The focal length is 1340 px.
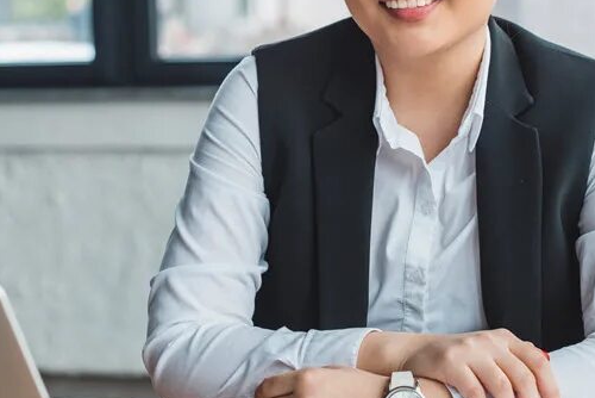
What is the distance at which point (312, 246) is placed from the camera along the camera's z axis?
1.64m

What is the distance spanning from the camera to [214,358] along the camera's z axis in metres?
1.39

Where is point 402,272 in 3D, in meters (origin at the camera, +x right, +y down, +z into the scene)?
(0.13, 0.09, 1.64)

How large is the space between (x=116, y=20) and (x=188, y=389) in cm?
290

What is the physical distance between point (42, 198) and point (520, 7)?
1.58 metres

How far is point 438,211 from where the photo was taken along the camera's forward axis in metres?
1.64

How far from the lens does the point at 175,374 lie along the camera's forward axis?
139 centimetres

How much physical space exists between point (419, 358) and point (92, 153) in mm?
2967

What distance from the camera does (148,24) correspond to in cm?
411

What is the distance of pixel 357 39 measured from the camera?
1.71m

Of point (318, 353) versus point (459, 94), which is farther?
point (459, 94)

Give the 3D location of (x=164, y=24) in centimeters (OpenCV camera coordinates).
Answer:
(-41, -54, 415)

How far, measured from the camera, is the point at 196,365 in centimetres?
138

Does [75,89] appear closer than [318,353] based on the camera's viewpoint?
No

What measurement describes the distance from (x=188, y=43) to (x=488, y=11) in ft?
8.61

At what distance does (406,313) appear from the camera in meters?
1.65

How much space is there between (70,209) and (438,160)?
8.85ft

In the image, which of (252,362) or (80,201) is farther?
(80,201)

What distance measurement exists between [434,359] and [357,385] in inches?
3.6

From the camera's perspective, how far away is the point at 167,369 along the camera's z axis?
1.41 meters

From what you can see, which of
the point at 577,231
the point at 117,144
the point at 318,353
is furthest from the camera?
the point at 117,144

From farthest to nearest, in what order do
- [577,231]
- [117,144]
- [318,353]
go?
[117,144]
[577,231]
[318,353]

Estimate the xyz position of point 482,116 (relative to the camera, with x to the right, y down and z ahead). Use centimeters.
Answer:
(22, -10, 160)
